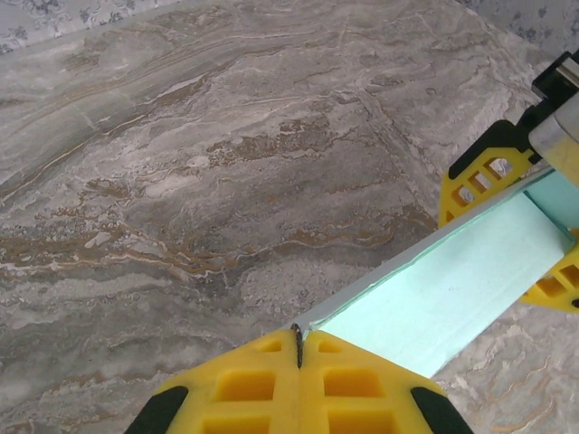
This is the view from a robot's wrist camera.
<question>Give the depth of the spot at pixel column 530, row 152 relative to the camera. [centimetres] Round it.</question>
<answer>16</answer>
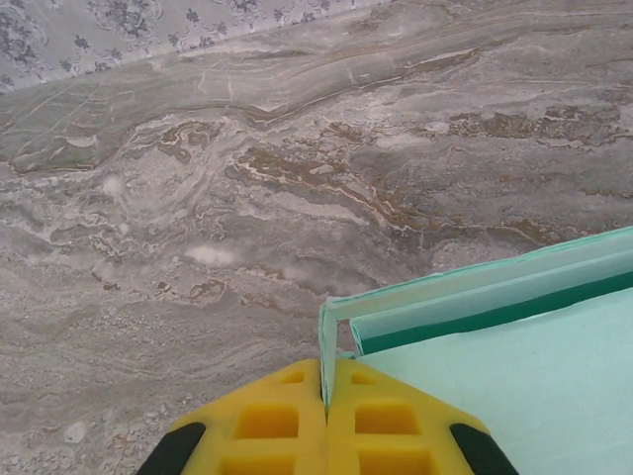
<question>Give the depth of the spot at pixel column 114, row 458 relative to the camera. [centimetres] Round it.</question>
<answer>18</answer>
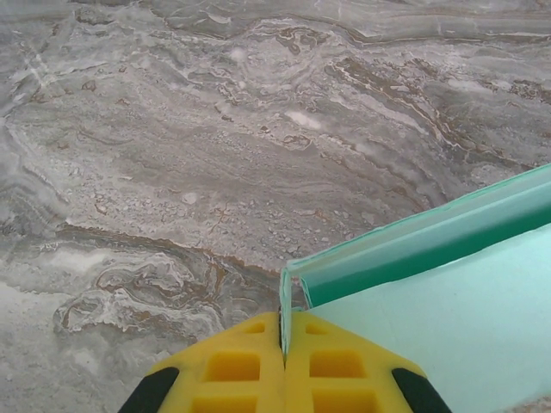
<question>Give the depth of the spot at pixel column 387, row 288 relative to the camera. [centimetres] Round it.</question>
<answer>10</answer>
